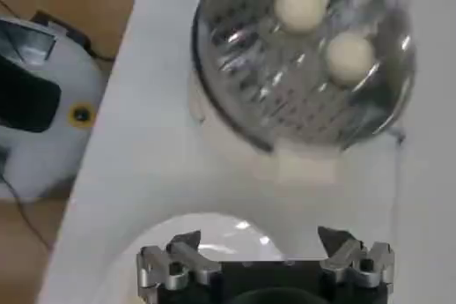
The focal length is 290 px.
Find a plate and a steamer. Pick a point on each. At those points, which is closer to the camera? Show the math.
Plate: pixel (221, 233), depth ≈ 46.6 cm
Steamer: pixel (254, 80), depth ≈ 38.9 cm
Compare the depths: 38.9 < 46.6
Answer: steamer
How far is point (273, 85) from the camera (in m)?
0.397
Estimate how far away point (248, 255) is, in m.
0.479
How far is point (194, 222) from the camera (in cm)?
45.1
